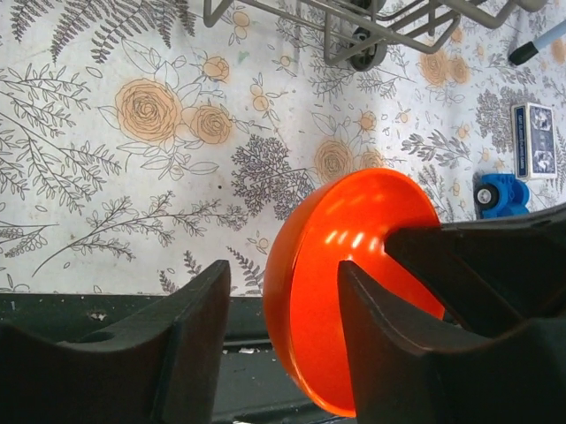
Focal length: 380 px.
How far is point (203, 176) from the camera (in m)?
0.253
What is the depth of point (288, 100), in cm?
29.0
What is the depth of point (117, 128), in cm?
22.6
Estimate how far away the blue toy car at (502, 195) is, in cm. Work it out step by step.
True size ≈ 6.0 cm
Edge pixels: (475, 195), (529, 195)
Size in the image = 529 - 475 = 54 px
Depth = focal length × true size / size in the image = 380 × 6.0 / 54 = 42.2 cm
